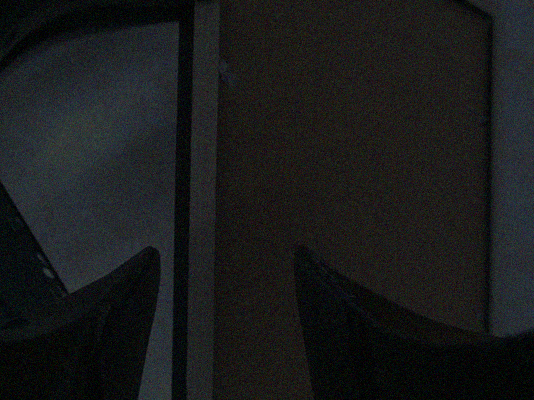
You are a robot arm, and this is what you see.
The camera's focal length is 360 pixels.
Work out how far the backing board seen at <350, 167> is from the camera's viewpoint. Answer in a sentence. The camera is 24.8 centimeters from the backing board seen at <350, 167>.
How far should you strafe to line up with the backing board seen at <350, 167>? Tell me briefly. 8.2 centimeters right, more or less.
